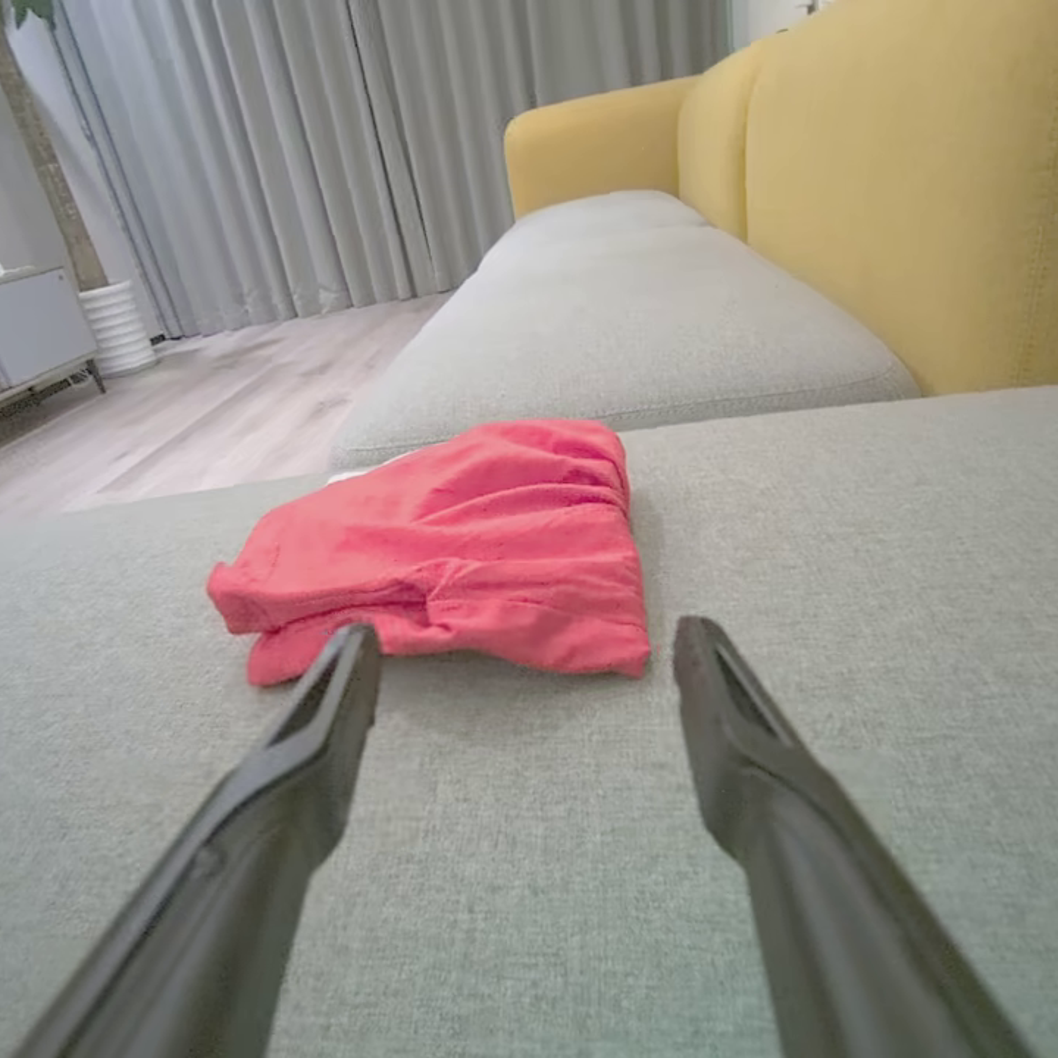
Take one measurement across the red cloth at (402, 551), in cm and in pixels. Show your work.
True size ≈ 15.8 cm
Edges: (240, 555), (636, 547)
Size in the image = sqrt((636 - 240)^2 + (555 - 547)^2) = 396 px
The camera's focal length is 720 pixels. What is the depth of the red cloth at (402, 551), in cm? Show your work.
Depth = focal length * true size / size in the image = 720 * 15.8 / 396 = 28.7 cm
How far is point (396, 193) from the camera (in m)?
3.50
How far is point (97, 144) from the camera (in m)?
3.48
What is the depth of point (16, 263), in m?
2.95
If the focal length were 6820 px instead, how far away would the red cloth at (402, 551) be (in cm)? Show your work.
Depth = focal length * true size / size in the image = 6820 * 15.8 / 396 = 272.1 cm
